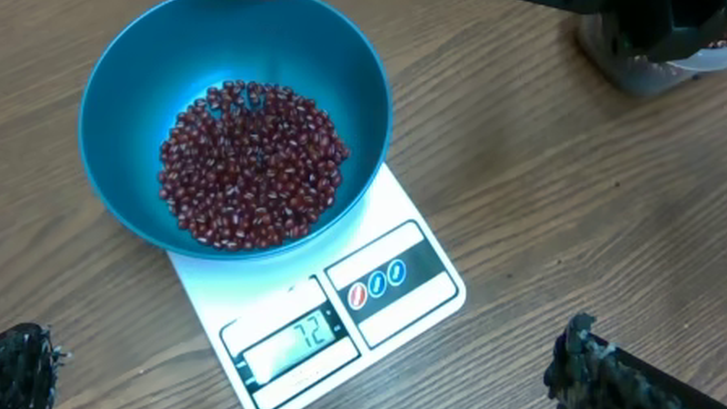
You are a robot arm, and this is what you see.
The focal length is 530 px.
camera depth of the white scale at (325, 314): 320 mm
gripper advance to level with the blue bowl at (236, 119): 252 mm
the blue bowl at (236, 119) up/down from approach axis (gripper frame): Down: 51 mm
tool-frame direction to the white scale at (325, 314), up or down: Down
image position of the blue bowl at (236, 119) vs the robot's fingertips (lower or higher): Higher
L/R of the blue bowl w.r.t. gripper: Left
